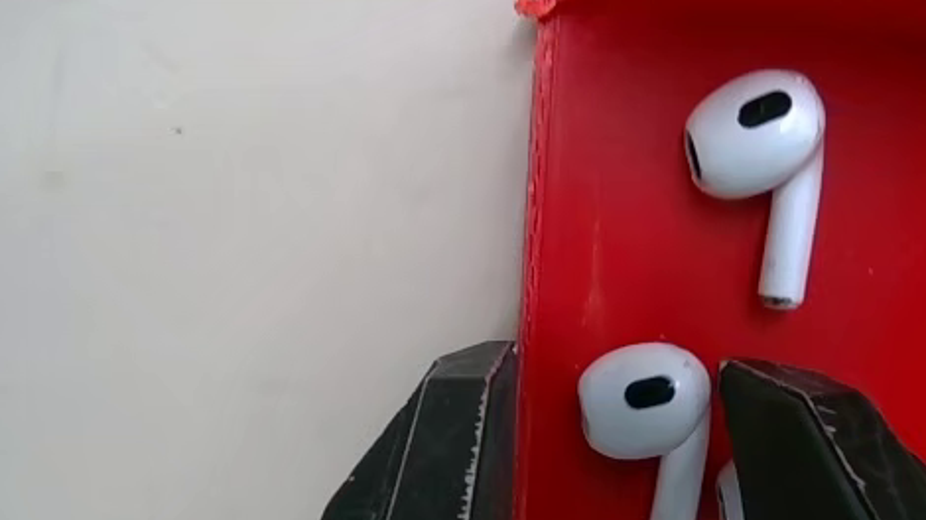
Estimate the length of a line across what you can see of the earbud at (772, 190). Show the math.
True size ≈ 1.6 cm
Edges: (702, 190), (820, 190)
Apparent size = 820 - 702 = 118 px
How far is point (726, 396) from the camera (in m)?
0.108
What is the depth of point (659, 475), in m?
0.109
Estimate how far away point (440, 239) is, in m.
0.105
